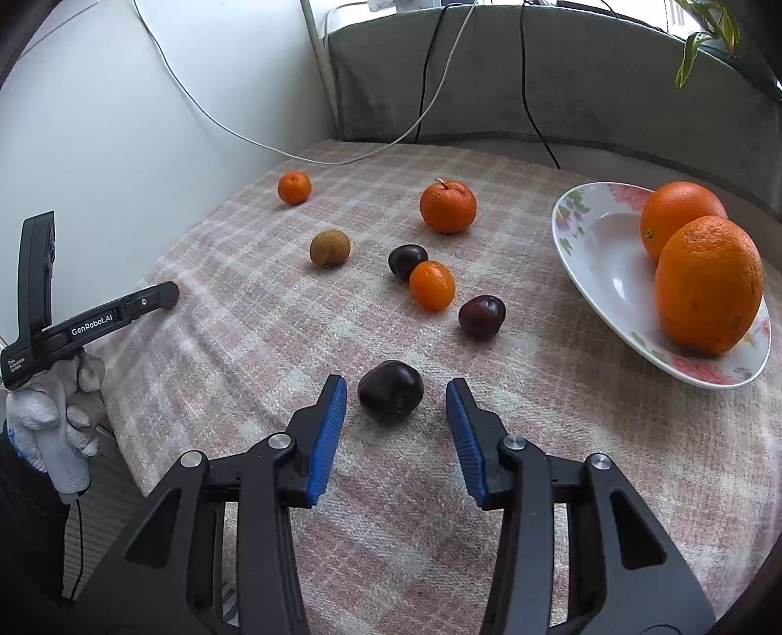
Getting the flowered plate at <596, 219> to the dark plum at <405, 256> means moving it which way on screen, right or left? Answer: left
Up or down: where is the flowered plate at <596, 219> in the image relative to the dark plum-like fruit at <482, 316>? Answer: up
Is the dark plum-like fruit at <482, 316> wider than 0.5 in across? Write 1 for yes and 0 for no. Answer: 1
